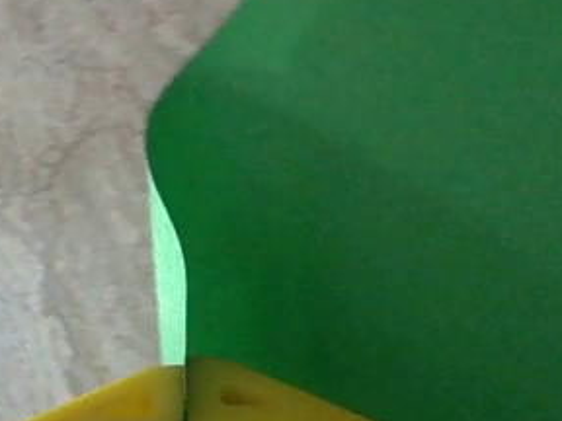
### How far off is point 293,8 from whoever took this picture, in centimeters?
12.9cm

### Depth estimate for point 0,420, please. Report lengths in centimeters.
16.1cm

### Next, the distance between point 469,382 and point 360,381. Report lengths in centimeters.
1.6cm

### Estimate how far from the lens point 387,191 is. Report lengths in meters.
0.118m

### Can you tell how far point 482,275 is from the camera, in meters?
0.110m

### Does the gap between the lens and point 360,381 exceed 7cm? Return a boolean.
true

